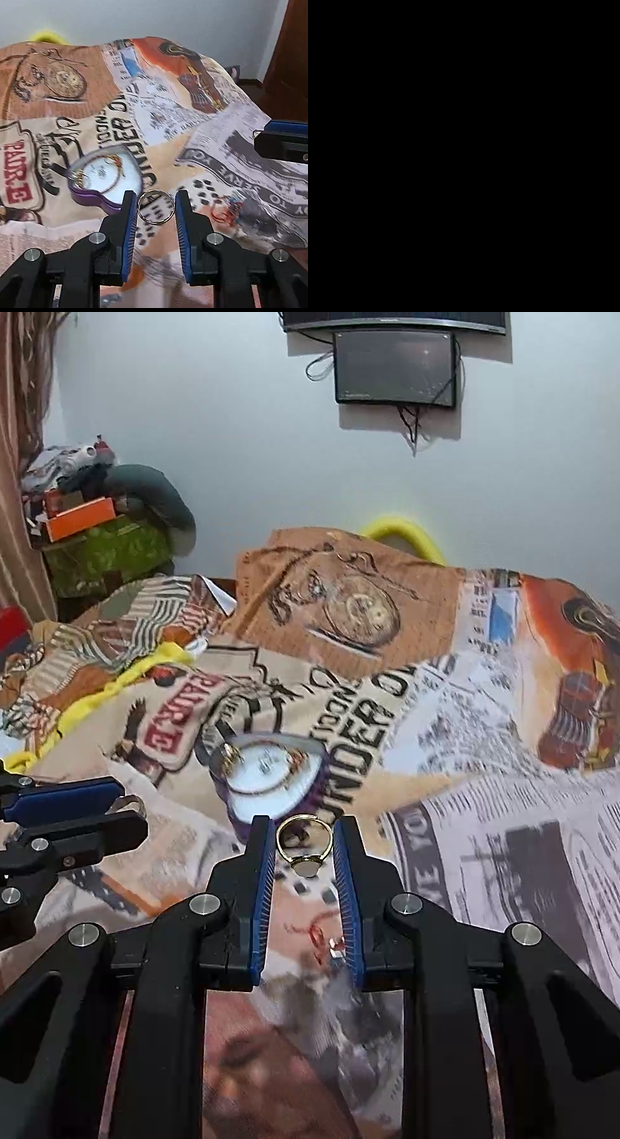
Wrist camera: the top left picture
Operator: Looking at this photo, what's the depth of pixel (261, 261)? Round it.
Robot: 0.07 m
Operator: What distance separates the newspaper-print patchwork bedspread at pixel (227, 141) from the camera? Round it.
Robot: 0.34 m
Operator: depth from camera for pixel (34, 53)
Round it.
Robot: 0.48 m
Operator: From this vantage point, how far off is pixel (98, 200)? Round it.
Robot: 0.26 m
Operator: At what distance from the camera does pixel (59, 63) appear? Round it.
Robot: 0.54 m
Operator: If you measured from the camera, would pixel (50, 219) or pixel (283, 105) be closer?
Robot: Pixel (50, 219)
